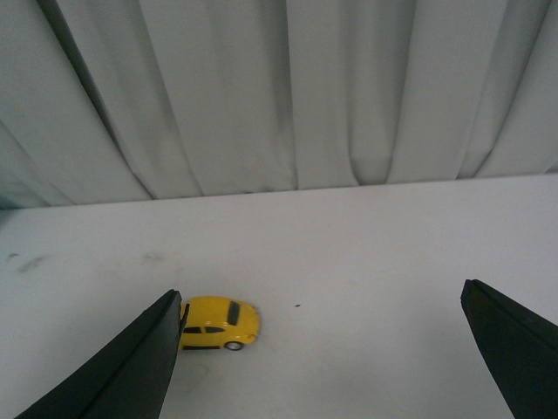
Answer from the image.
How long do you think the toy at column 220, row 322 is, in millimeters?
68 millimeters
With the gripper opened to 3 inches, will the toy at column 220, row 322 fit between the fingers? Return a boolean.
true
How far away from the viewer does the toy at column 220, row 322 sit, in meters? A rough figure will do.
0.31 meters
